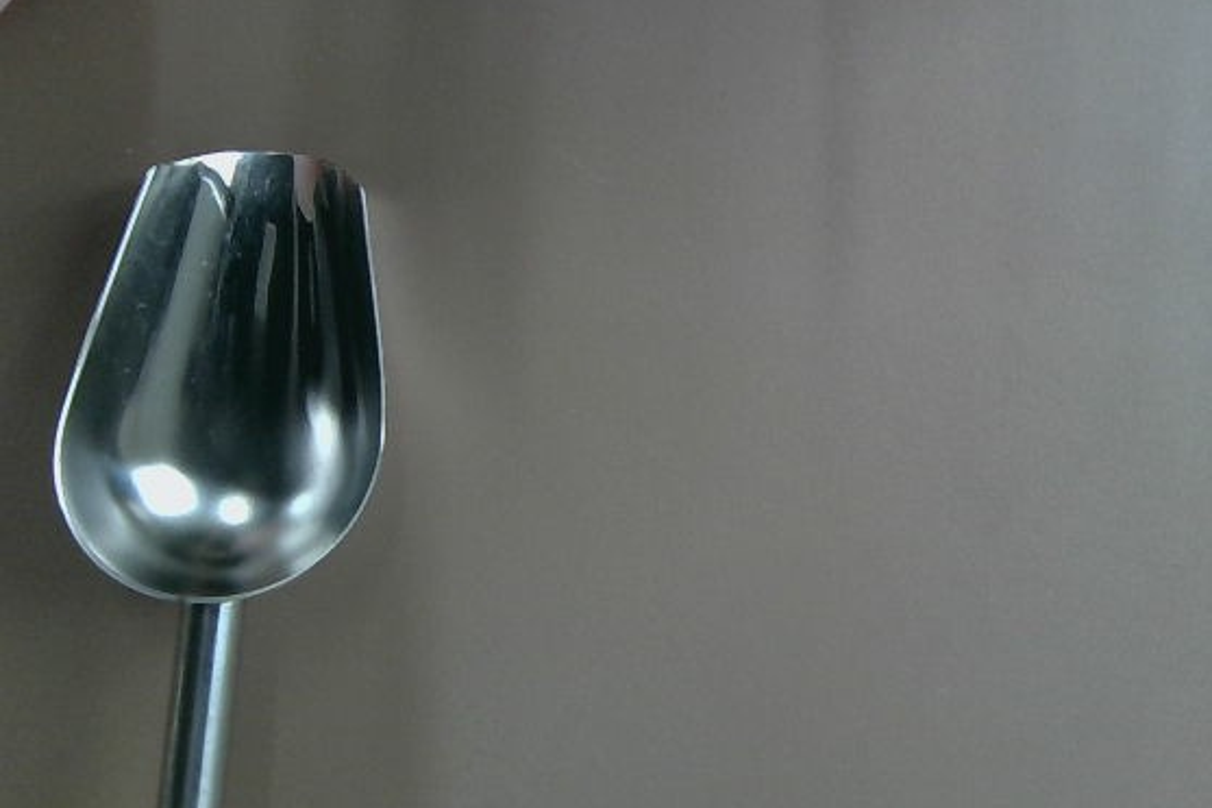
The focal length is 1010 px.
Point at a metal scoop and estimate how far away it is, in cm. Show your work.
Location: (220, 430)
Endpoints: (56, 435), (349, 528)
Apparent size = sqrt((349 - 56)**2 + (528 - 435)**2) = 307 px
True size ~ 9.4 cm
Depth = focal length * true size / apparent size = 1010 * 9.4 / 307 = 30.9 cm
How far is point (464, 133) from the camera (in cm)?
36.4
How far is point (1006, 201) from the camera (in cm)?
38.8
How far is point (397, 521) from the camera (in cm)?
36.0
